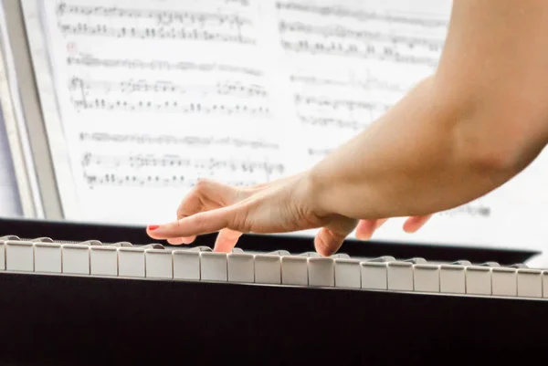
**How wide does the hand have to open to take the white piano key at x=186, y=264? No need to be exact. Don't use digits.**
Two centimetres.

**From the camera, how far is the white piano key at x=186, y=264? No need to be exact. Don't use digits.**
Eighty-six centimetres.

